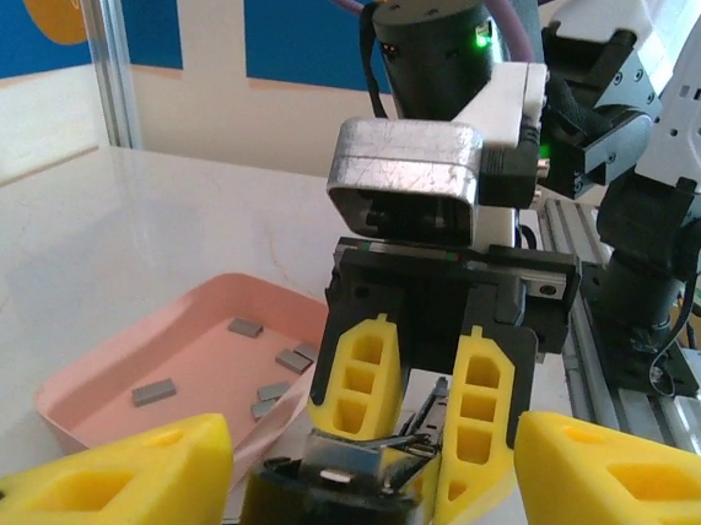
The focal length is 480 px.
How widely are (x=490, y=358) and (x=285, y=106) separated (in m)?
0.696

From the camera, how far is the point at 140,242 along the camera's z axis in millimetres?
542

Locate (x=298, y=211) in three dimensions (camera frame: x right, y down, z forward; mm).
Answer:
(-67, -67, 636)

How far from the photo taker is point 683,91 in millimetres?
346

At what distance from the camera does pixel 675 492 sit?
67mm

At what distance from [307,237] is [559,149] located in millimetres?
371

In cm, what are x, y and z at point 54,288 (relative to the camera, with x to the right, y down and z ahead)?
(-27.6, 2.5, 45.6)

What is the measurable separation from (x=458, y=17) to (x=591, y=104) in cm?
10.2

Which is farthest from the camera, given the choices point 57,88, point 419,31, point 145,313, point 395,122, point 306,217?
point 57,88

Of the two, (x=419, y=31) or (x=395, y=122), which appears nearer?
(x=395, y=122)

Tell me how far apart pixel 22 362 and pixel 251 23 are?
57.7 cm

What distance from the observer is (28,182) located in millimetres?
671

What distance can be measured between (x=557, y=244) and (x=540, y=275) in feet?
1.501

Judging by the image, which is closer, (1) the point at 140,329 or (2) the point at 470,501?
(2) the point at 470,501

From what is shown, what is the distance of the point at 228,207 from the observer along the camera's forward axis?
0.634 m

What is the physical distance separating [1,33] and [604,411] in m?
0.815

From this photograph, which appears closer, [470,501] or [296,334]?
[470,501]

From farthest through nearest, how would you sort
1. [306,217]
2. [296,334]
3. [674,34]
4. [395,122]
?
[306,217] > [296,334] > [674,34] > [395,122]

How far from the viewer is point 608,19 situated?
25.4 centimetres

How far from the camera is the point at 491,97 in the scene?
0.143 metres

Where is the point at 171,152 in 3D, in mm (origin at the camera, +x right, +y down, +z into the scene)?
(-322, -198, 873)

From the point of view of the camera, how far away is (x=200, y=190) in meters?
0.678

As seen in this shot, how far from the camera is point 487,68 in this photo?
196mm
